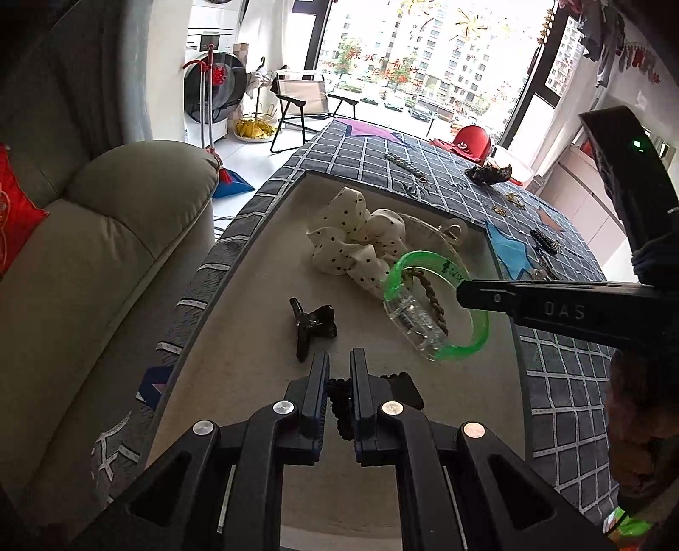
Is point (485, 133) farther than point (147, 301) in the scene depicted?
Yes

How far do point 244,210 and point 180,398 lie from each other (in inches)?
7.97

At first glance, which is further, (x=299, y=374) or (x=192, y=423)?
(x=299, y=374)

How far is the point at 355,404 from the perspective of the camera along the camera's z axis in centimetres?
7.9

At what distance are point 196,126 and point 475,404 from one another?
1783 millimetres

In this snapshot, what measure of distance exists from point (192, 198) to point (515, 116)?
2416mm

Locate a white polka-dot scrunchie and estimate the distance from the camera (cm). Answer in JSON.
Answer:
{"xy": [352, 237], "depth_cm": 20.4}

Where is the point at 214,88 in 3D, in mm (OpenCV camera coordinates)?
(-796, -1258, 1124)

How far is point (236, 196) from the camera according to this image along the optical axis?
118.0 cm

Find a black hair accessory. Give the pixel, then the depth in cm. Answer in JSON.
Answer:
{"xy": [341, 399], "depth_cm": 10.6}

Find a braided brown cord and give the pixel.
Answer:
(432, 296)

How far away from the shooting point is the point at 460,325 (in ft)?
0.68

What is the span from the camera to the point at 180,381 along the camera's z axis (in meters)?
0.11

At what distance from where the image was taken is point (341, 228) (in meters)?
0.20

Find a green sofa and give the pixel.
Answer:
[98,237]

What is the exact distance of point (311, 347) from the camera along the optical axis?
166 mm

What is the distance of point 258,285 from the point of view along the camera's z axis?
187mm

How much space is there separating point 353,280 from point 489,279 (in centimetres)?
13.8

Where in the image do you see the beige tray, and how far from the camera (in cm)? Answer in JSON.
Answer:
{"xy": [263, 271], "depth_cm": 19.5}

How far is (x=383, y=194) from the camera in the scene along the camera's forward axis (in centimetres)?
25.7

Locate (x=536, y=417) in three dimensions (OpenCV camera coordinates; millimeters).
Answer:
(170, 111, 162)

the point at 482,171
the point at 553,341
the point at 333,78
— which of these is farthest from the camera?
the point at 333,78
